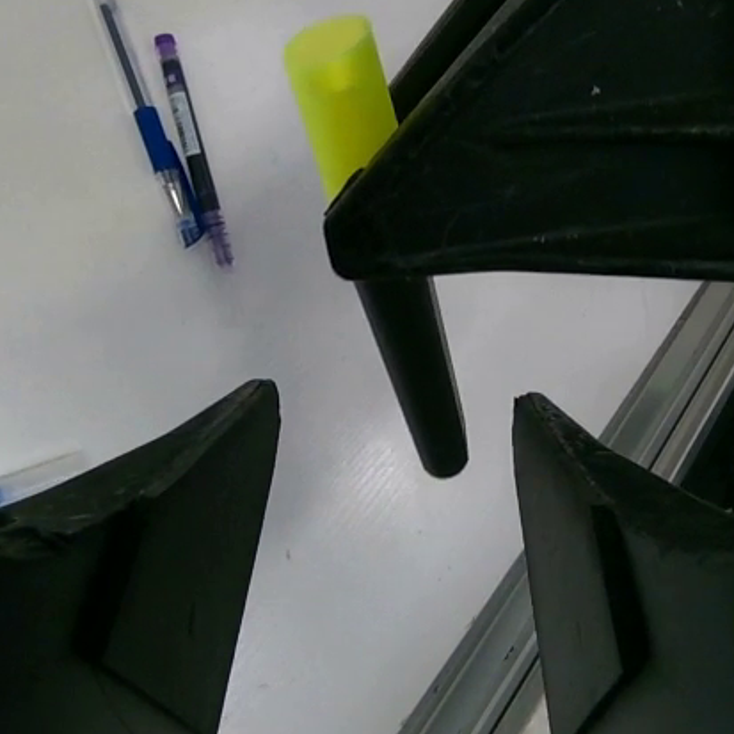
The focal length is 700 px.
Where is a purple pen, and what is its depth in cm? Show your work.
Position in the image: (212, 221)
Edges: (161, 34), (225, 267)
Size in the image = sqrt((225 - 161)**2 + (267 - 34)**2) = 242 px
True size ~ 11.3 cm
Depth = focal length * true size / size in the image = 700 * 11.3 / 242 = 32.7 cm
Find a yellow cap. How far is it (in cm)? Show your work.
Position in the image: (335, 68)
Edges: (303, 118), (388, 92)
Size in the image = sqrt((388 - 303)**2 + (118 - 92)**2) = 89 px
True size ~ 1.5 cm
Depth = focal length * true size / size in the image = 700 * 1.5 / 89 = 11.8 cm
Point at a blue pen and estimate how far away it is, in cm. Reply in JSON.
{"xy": [160, 150], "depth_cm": 31.7}
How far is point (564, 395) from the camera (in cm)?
43.7
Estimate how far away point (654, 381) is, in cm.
48.0
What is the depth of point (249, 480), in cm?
13.0
